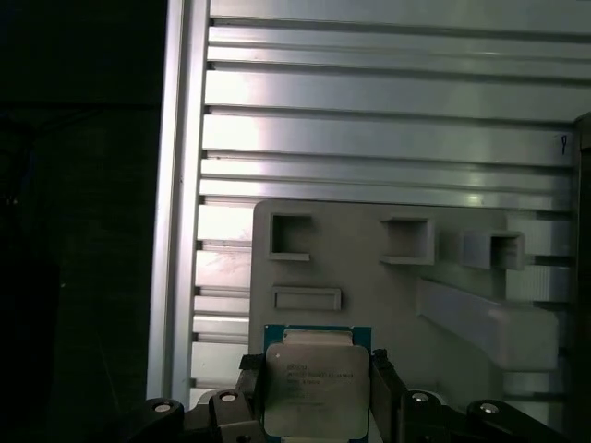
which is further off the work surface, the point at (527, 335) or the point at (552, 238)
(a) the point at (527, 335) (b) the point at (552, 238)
(a) the point at (527, 335)

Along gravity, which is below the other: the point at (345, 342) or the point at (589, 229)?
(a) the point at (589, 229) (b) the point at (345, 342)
(a) the point at (589, 229)

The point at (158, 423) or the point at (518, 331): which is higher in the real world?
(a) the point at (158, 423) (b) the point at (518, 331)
(a) the point at (158, 423)

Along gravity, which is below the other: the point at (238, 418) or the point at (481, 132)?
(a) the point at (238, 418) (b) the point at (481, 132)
(b) the point at (481, 132)

